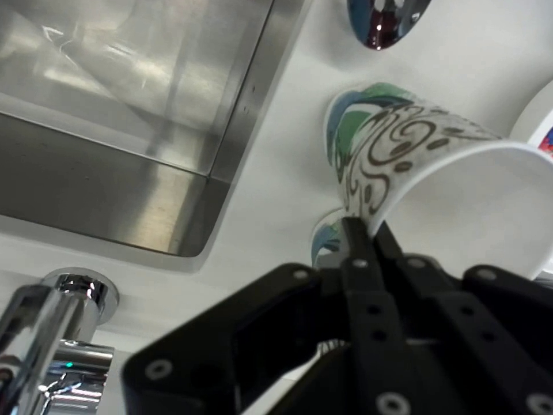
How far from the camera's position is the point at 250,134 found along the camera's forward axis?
0.278 m

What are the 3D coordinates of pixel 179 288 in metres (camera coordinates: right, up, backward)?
(-0.073, -0.061, -0.322)

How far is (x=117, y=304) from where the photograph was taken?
31.9cm

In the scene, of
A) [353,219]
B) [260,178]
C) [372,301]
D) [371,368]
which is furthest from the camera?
[260,178]

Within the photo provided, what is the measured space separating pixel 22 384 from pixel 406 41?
23.8cm

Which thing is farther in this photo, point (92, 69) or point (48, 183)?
point (92, 69)

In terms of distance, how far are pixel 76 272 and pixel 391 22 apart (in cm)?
25.7

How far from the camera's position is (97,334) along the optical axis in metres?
0.335

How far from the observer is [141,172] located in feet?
1.392

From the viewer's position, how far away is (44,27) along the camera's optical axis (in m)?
0.376

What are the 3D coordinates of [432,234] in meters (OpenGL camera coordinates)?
(0.080, -0.014, -0.213)

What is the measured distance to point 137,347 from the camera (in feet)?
1.140

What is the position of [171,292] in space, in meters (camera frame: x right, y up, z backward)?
(-0.080, -0.065, -0.323)

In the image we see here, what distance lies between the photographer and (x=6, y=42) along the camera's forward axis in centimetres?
38.0

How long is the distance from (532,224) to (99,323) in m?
0.286

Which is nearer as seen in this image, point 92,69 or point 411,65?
point 411,65

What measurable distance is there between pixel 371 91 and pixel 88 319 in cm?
23.7

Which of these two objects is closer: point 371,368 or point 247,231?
point 371,368

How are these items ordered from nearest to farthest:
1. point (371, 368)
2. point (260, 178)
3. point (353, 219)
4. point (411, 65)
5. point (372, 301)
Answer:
1. point (371, 368)
2. point (372, 301)
3. point (353, 219)
4. point (411, 65)
5. point (260, 178)

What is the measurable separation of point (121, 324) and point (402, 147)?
27.0 centimetres

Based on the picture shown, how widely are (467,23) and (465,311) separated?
0.663 ft

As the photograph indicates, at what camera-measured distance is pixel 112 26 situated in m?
0.380

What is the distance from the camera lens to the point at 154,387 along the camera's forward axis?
0.081 m
